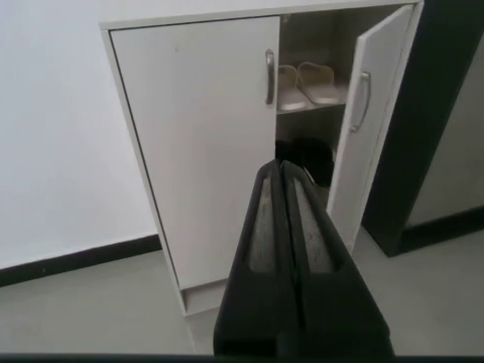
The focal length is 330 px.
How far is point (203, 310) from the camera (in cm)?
85.6
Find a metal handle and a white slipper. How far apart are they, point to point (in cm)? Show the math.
Metal handle: pixel (269, 51), depth ≈ 47.1 cm
White slipper: pixel (317, 85), depth ≈ 66.9 cm
Difference across the image ≈ 10.6 cm
Depth difference = 66.9 - 47.1 = 19.8 cm
Straight-line distance = √(difference across the image² + depth difference²) = √(10.6² + 19.8²) = 22.5 cm
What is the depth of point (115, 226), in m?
0.911
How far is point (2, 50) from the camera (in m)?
0.598
